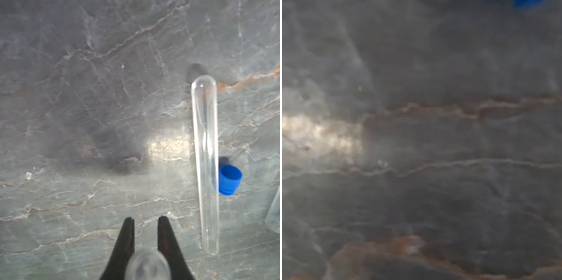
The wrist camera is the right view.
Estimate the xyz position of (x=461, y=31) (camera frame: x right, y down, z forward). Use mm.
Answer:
(8, -20, 65)

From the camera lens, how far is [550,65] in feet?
0.211

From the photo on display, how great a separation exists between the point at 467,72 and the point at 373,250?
1.96 inches

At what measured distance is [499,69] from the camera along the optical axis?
66 mm

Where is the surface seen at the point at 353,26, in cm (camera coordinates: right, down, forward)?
(-1.4, -2.1, 6.6)

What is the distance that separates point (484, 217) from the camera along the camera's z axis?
0.076m

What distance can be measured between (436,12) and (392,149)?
0.029 m

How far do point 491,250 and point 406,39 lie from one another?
0.054 m

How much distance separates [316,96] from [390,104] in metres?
0.016

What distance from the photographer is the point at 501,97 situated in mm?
67

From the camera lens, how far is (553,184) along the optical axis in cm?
7.2

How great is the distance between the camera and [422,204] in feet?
0.251

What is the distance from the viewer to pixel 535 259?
0.079 m

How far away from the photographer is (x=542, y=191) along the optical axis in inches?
2.87

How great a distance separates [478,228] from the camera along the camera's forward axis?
3.04 inches

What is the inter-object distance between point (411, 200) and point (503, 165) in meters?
0.024

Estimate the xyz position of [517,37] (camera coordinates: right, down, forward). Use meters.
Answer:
(0.020, -0.019, 0.064)

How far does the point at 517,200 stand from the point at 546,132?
0.017 meters
